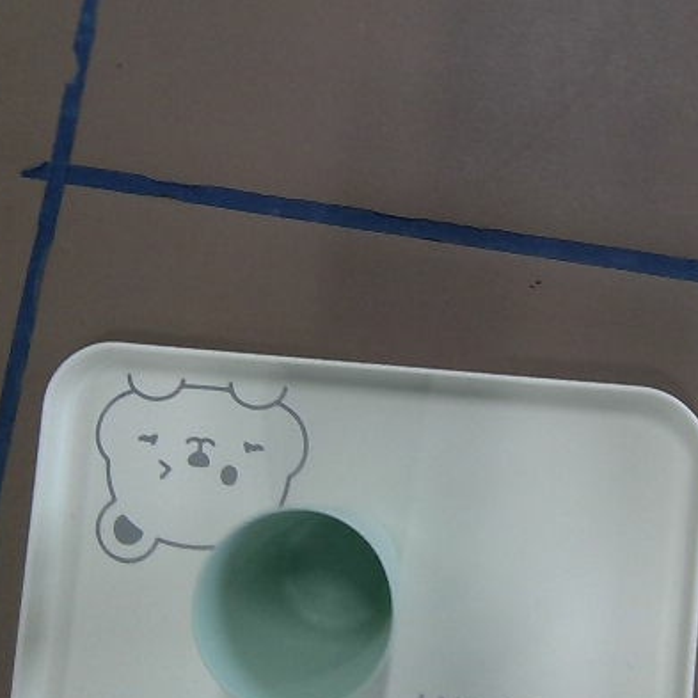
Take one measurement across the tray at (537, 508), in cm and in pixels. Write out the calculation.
Physical size ≈ 31.3 cm
Edge pixels: (27, 564), (697, 619)
Size in pixels = sqrt((697 - 27)^2 + (619 - 564)^2) = 672 px
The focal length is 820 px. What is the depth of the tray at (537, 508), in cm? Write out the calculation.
Depth = focal length * physical size / size in pixels = 820 * 31.3 / 672 = 38.2 cm
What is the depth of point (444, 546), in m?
0.381
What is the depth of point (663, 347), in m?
0.381
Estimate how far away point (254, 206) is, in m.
0.399
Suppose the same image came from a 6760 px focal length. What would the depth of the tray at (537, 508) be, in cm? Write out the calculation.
Depth = focal length * physical size / size in pixels = 6760 * 31.3 / 672 = 314.9 cm
